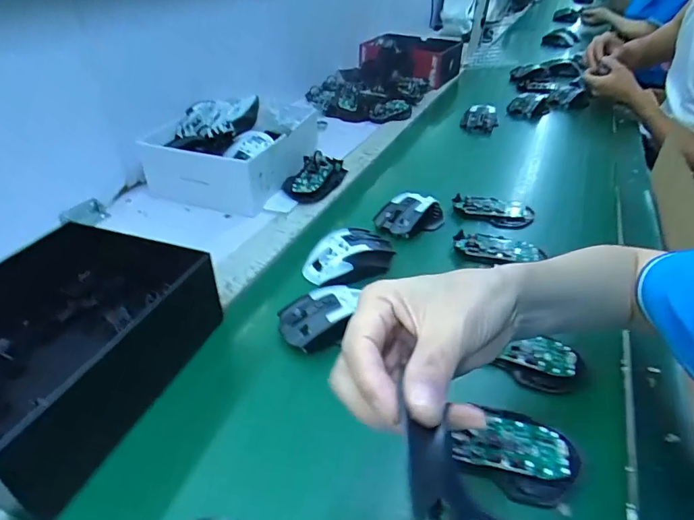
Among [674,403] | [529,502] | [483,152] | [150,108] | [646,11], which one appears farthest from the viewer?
[646,11]

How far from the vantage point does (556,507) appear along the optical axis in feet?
1.080

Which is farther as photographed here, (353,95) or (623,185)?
(353,95)

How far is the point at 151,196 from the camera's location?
0.695 m

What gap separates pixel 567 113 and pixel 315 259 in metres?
0.751

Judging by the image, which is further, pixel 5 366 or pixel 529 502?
pixel 5 366

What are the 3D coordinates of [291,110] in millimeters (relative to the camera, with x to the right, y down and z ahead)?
(-98, -261, 788)

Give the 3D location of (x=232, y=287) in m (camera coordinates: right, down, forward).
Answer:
(-0.135, 0.032, 0.530)

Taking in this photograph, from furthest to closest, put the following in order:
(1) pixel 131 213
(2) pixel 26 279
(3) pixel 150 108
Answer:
(3) pixel 150 108, (1) pixel 131 213, (2) pixel 26 279

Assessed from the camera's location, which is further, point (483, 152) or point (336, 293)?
point (483, 152)

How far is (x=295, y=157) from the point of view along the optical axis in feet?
2.405

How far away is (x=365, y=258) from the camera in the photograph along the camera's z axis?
0.536 m

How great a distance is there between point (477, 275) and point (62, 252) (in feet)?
1.429

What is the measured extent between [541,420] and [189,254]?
0.356 metres

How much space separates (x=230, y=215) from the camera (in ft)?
2.185

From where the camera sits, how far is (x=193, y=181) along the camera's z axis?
0.659 metres

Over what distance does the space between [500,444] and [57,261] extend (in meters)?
0.464

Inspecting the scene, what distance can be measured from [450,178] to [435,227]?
380 millimetres

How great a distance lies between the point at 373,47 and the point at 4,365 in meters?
1.053

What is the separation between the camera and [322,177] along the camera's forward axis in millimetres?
711

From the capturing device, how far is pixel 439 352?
19.4cm

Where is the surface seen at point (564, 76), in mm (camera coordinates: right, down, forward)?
(574, -484, 1190)

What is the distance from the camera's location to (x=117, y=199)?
2.319 ft
